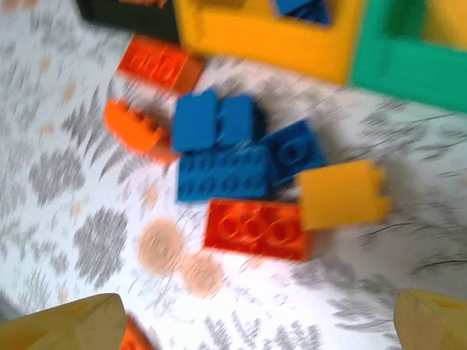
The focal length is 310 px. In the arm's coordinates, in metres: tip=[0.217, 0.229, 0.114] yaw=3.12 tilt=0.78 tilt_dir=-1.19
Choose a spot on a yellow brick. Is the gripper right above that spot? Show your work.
Yellow brick: pixel (342, 194)
Spot straight below the gripper: (319, 288)
Gap right in the picture ≈ 0.022 m
Gap up in the picture ≈ 0.047 m
Picture right, in the arm's axes = (cos(yaw), sin(yaw)) = (cos(3.12), sin(3.12)) = (-1.000, 0.022)
Picture up, in the arm's axes = (-sin(yaw), cos(yaw)) = (-0.022, -1.000)
Move = gap right × picture right + gap up × picture up = 0.022 × (-1.000, 0.022) + 0.047 × (-0.022, -1.000) = (-0.023, -0.047) m
Goal = tip + move = (0.217, 0.229) + (-0.023, -0.047) = (0.194, 0.182) m
Length of the move = √((-0.023)² + (-0.047)²) = 0.052 m
Lined up (within 0.02 m)? 0.052 ≥ 0.02, so no
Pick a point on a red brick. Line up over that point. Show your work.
Red brick: pixel (255, 230)
Spot straight below the gripper: (319, 288)
Gap right in the picture ≈ -0.032 m
Gap up in the picture ≈ 0.034 m
Picture right, in the arm's axes = (cos(yaw), sin(yaw)) = (cos(3.12), sin(3.12)) = (-1.000, 0.022)
Picture up, in the arm's axes = (-sin(yaw), cos(yaw)) = (-0.022, -1.000)
Move = gap right × picture right + gap up × picture up = -0.032 × (-1.000, 0.022) + 0.034 × (-0.022, -1.000) = (0.031, -0.035) m
Goal = tip + move = (0.217, 0.229) + (0.031, -0.035) = (0.248, 0.194) m
Length of the move = √(0.031² + (-0.035)²) = 0.047 m
Already lined up (within 0.02 m)? 0.047 ≥ 0.02, so no
